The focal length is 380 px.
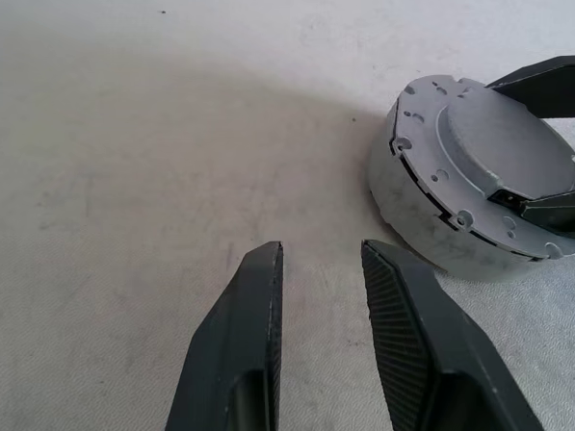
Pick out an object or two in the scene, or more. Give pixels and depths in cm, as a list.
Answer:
- assembled motor housing (426,223): 14.3 cm

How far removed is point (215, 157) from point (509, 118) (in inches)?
5.08

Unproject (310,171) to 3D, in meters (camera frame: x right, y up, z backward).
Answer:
(0.011, 0.020, -0.174)

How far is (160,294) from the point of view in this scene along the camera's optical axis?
0.415ft

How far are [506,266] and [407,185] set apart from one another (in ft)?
0.16

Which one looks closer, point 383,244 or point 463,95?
point 383,244

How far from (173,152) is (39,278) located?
2.78 inches

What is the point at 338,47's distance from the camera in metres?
0.24

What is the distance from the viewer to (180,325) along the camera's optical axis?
12.3 centimetres

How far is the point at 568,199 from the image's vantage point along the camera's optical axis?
12.9cm

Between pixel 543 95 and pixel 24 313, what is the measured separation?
0.725ft

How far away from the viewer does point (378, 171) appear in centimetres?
16.0

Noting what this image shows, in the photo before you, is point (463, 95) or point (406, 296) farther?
point (463, 95)

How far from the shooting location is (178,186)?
0.499ft

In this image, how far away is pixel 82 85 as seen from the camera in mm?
170

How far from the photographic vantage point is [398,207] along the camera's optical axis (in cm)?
15.2

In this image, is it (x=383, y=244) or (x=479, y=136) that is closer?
(x=383, y=244)

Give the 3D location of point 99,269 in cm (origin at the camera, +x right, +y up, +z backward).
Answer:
(-6.4, -1.9, -12.6)
